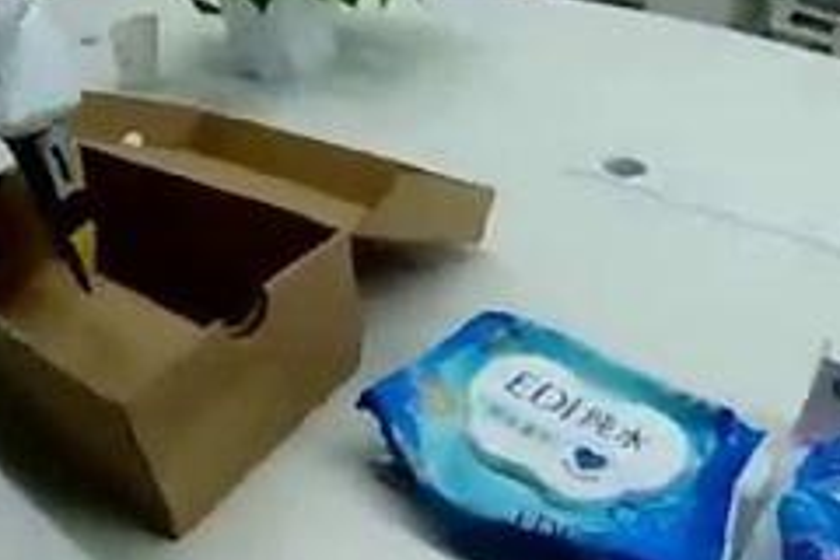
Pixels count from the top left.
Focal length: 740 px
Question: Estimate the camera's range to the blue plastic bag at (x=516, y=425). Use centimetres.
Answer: The distance between the lens and the blue plastic bag at (x=516, y=425) is 33.7 centimetres.

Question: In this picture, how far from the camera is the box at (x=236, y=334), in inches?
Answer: The z-distance from the camera to the box at (x=236, y=334) is 12.4 inches.

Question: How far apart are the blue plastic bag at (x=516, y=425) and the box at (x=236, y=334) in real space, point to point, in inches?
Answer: The segment joining the blue plastic bag at (x=516, y=425) and the box at (x=236, y=334) has a length of 5.3 inches.

